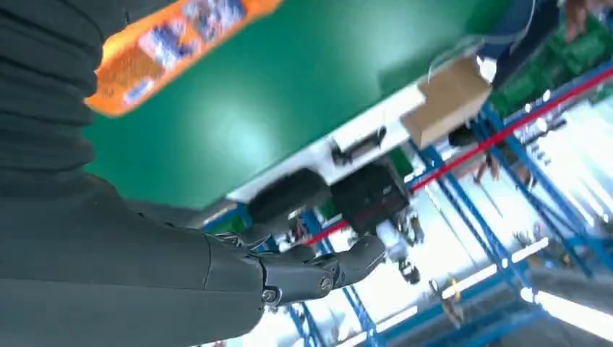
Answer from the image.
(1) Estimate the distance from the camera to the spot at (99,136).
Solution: 433 mm
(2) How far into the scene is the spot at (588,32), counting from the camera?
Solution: 2309 mm
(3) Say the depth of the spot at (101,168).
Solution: 498 mm
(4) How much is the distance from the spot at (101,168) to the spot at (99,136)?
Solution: 87 mm
